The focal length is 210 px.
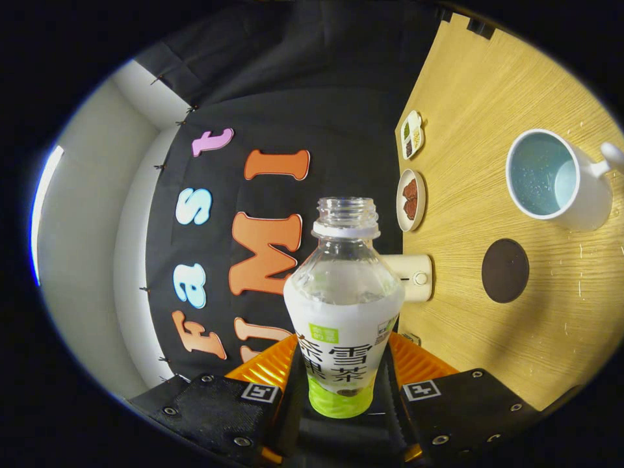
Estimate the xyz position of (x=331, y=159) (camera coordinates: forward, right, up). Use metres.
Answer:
(0.841, 0.072, 0.358)

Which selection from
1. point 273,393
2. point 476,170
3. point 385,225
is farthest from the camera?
point 385,225

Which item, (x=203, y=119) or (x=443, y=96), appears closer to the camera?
(x=443, y=96)

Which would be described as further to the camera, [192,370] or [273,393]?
[192,370]

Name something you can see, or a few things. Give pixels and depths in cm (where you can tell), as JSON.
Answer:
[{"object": "table", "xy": [505, 84]}, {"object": "bottle", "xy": [344, 312], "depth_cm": 7.9}]

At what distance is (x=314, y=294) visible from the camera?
0.086 metres

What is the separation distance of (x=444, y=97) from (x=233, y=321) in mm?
1143

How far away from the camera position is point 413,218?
1.778 feet

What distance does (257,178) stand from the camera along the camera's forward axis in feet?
2.949

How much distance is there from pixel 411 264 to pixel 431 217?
0.147 meters

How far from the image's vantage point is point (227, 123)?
1055 millimetres

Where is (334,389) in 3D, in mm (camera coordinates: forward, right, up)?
(104, 10, -117)

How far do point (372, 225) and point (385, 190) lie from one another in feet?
2.453

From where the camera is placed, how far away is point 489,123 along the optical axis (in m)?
0.201

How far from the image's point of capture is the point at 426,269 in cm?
41.0

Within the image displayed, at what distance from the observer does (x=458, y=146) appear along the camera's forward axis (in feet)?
1.033

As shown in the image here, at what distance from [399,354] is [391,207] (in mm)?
730

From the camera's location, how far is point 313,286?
0.293 ft
